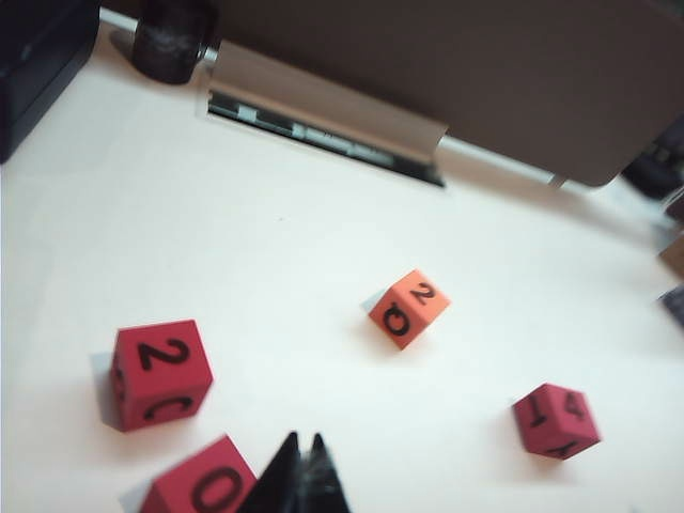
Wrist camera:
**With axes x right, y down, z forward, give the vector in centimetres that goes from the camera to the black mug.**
[-21.1, -27.1, 58.4]

